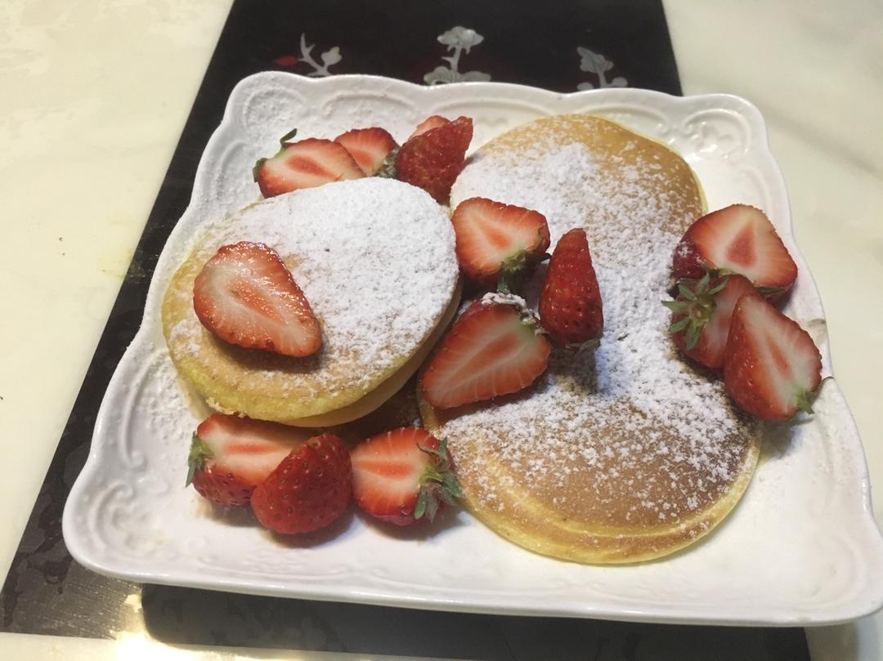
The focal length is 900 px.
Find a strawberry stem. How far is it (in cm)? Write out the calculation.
Pixel: (437, 483)
Edge pixels: (430, 520), (444, 439)
Size in the image = √((444 - 430)² + (520 - 439)²) = 82 px
Actual size ≈ 2.3 cm
Depth = focal length · actual size / size in the image = 900 · 2.3 / 82 = 25.2 cm
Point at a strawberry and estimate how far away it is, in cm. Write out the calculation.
Pixel: (736, 249)
Edge pixels: (681, 238), (796, 265)
Size in the image = √((796 - 681)² + (265 - 238)²) = 118 px
Actual size ≈ 3.8 cm
Depth = focal length · actual size / size in the image = 900 · 3.8 / 118 = 29.0 cm
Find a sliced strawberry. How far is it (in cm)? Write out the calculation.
Pixel: (255, 301)
Edge pixels: (206, 265), (318, 349)
Size in the image = √((318 - 206)² + (349 - 265)²) = 140 px
Actual size ≈ 4.0 cm
Depth = focal length · actual size / size in the image = 900 · 4.0 / 140 = 25.7 cm
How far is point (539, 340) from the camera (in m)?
0.261
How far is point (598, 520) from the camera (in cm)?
25.1
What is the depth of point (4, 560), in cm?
26.3
